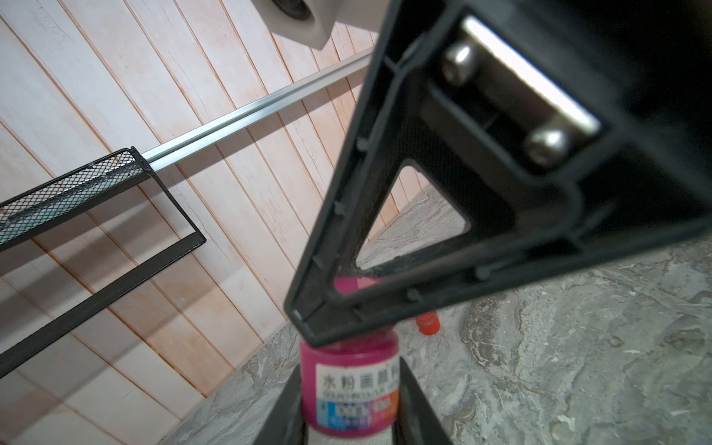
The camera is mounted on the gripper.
Q1. Estimate the true distance between the surface at (201, 250) and the surface at (636, 317).
A1. 63.1 centimeters

Q2. From the camera, how far is the surface at (223, 210)?
A2. 47.7 centimeters

Q3. Distance between the surface at (296, 130) and the surface at (223, 210) please
A3. 21.5 centimeters

Q4. Could you figure out which of the surface at (519, 418) and the surface at (201, 250) is farther away?
A4. the surface at (201, 250)

Q5. Distance of the surface at (549, 384) from the lens?
A5. 26.9 centimeters

Q6. which of the surface at (636, 317) and the surface at (123, 402) does the camera see from farther away
A6. the surface at (123, 402)

Q7. Let me know the depth of the surface at (296, 130).
A7. 53.3 centimeters

